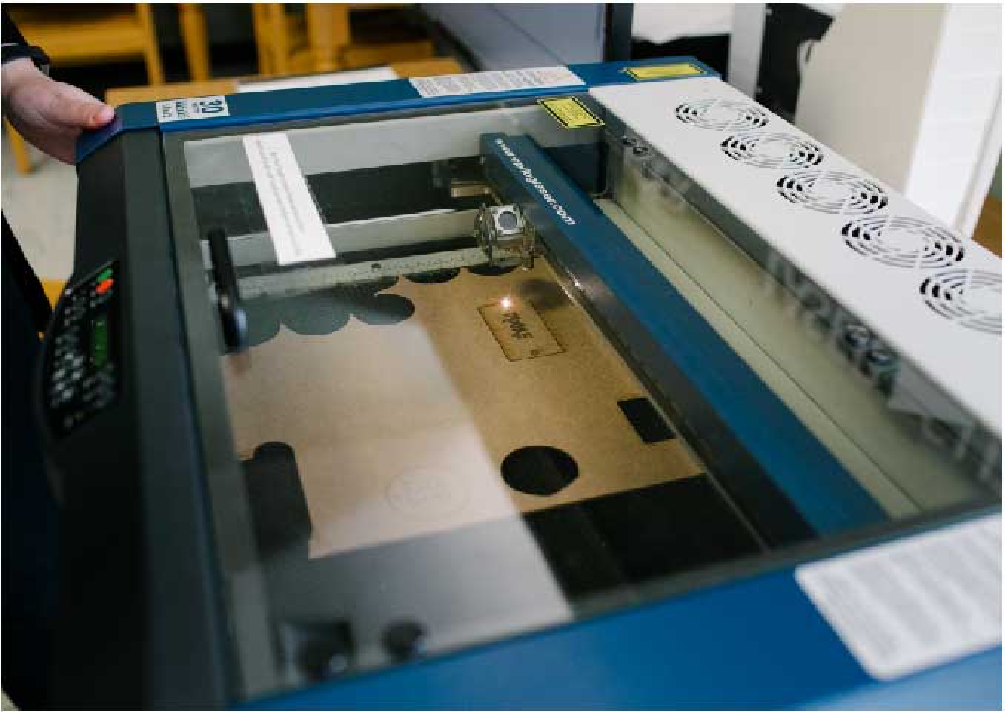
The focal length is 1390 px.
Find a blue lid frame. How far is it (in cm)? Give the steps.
Location: (357, 101)
Edge pixels: (77, 141), (713, 70)
Span in pixels = sqrt((713 - 77)**2 + (141 - 70)**2) = 640 px
Real span ~ 64.8 cm
Depth = focal length * real span / span in pixels = 1390 * 64.8 / 640 = 140.7 cm
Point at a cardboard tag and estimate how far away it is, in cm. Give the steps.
Location: (519, 330)
Edge pixels: (486, 304), (552, 355)
Span in pixels = sqrt((552 - 486)**2 + (355 - 304)**2) = 83 px
Real span ~ 7.5 cm
Depth = focal length * real span / span in pixels = 1390 * 7.5 / 83 = 125.6 cm
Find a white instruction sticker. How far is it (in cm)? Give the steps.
Location: (495, 82)
Edge pixels: (414, 86), (577, 76)
Span in pixels = sqrt((577 - 414)**2 + (86 - 76)**2) = 163 px
Real span ~ 17.3 cm
Depth = focal length * real span / span in pixels = 1390 * 17.3 / 163 = 147.5 cm
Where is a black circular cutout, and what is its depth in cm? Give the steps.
Location: (538, 470)
Edge pixels: (501, 469), (578, 470)
Span in pixels = sqrt((578 - 501)**2 + (470 - 469)**2) = 77 px
Real span ~ 6.2 cm
Depth = focal length * real span / span in pixels = 1390 * 6.2 / 77 = 111.9 cm
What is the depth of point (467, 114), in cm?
140.7
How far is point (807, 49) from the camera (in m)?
1.58
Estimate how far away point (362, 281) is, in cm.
124.2
